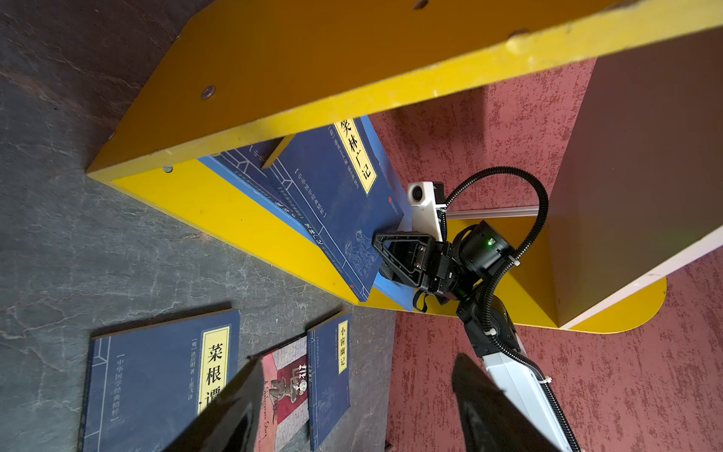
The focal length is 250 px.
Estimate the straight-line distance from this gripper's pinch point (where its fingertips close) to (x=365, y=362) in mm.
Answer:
628

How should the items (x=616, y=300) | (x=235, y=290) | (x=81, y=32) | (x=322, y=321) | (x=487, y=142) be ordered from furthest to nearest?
(x=487, y=142), (x=322, y=321), (x=235, y=290), (x=616, y=300), (x=81, y=32)

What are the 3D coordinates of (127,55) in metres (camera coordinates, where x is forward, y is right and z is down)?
(0.234, -0.214, -0.145)

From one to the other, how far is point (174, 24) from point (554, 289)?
0.649 m

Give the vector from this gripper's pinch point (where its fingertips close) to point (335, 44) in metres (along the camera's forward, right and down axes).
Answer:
(0.020, -0.010, -0.127)

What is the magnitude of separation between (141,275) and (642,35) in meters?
0.338

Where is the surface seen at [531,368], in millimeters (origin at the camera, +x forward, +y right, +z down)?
(326, 222, 172)

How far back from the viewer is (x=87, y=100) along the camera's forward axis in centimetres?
20.9

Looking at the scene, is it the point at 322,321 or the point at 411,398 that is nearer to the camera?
the point at 322,321

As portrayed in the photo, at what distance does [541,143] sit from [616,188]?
0.450 metres

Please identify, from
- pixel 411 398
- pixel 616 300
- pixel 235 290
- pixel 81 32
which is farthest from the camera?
pixel 411 398

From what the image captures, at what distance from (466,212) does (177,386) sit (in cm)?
91.5

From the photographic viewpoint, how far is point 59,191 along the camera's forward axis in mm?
193

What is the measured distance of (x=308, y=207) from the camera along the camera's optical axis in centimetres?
20.4

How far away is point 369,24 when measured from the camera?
10.9 cm

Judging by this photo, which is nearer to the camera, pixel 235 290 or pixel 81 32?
pixel 81 32

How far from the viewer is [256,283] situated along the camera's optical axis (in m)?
0.356

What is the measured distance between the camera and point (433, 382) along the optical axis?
0.817 m

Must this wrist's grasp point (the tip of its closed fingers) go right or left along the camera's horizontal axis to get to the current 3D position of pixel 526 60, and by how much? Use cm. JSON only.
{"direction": "right", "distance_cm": 5.1}

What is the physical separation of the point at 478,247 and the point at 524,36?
0.318m

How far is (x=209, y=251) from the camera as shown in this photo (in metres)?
0.298

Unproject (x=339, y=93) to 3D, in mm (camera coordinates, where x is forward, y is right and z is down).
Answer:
(98, -7, -47)

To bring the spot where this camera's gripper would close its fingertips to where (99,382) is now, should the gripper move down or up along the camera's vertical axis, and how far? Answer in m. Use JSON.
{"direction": "down", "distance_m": 0.067}

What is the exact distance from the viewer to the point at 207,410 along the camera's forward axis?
0.226 feet

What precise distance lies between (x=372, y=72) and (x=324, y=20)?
0.061 m

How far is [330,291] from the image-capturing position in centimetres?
50.8
